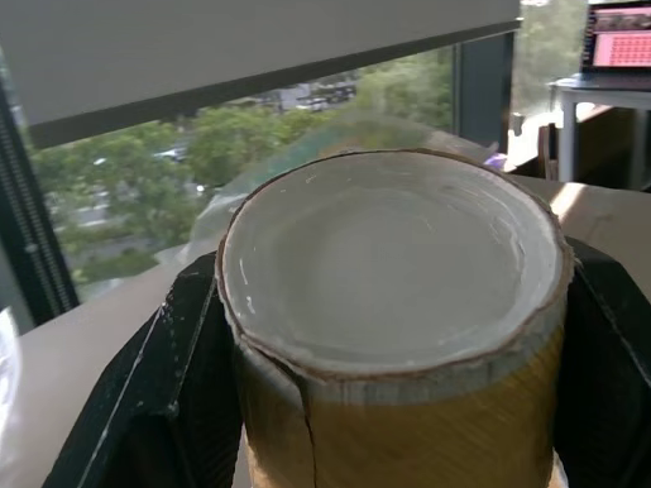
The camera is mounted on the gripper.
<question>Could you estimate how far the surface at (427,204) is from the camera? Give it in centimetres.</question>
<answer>8.2 cm</answer>
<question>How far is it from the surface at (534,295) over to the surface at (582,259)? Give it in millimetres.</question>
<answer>15 mm</answer>
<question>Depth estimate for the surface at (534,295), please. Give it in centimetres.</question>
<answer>6.4 cm</answer>
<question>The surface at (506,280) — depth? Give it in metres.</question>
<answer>0.067 m</answer>
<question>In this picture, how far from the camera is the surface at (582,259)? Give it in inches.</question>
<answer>2.9 in</answer>
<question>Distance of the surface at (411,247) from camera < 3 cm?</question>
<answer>Nope</answer>
